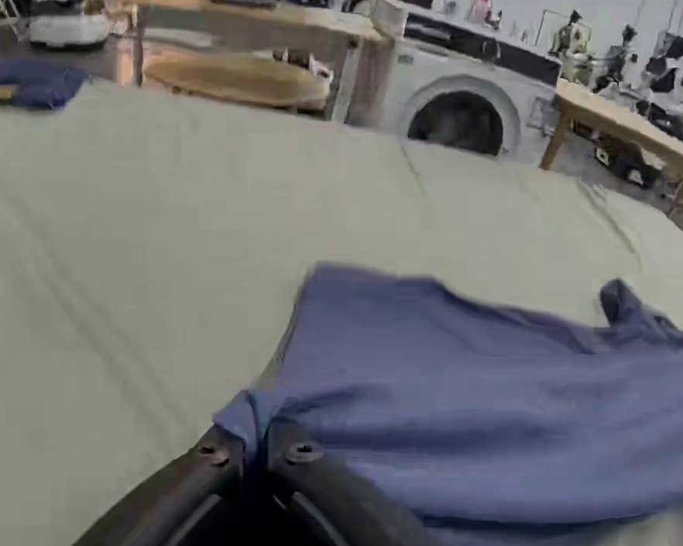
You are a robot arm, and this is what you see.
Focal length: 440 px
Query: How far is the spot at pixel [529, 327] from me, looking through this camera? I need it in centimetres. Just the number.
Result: 50.2
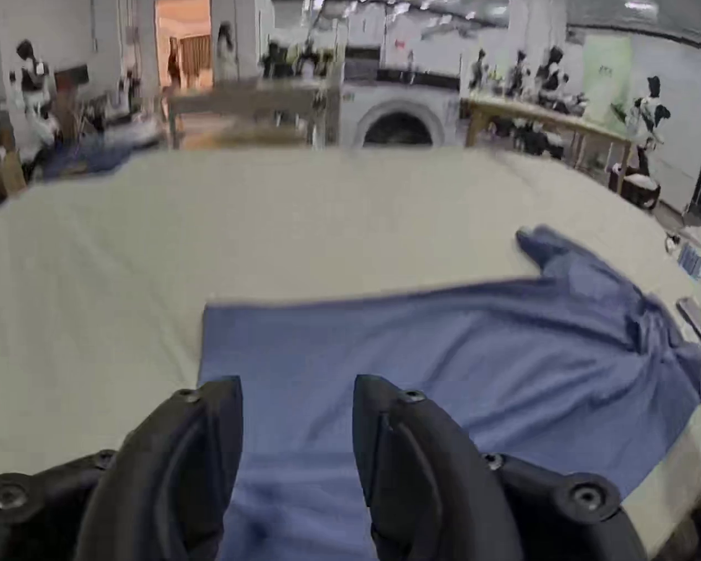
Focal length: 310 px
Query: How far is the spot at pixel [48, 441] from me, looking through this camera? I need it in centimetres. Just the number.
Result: 16.4
